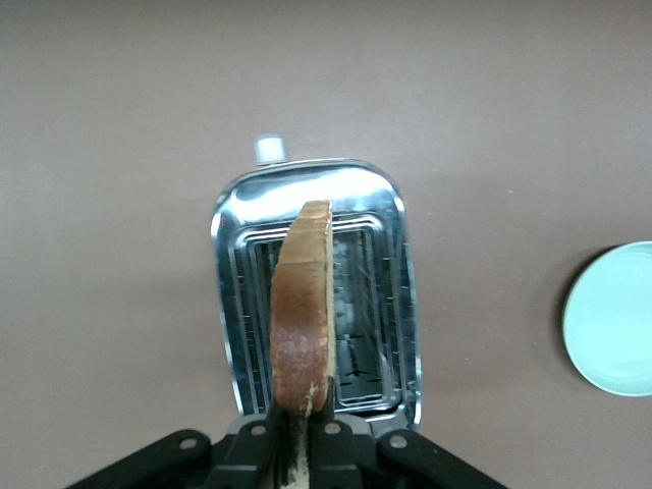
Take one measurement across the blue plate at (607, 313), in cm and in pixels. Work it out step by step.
Actual size ≈ 18.0 cm
Opposite edges: (607, 252), (607, 390)
Apparent size = 390 − 252 = 138 px
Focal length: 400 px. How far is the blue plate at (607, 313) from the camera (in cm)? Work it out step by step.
Depth = focal length × actual size ÷ apparent size = 400 × 18.0 ÷ 138 = 52.2 cm
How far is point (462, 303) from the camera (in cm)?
50.0
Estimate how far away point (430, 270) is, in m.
0.494
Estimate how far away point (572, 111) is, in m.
0.477
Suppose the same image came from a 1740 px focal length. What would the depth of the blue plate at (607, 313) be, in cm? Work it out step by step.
Depth = focal length × actual size ÷ apparent size = 1740 × 18.0 ÷ 138 = 227.0 cm
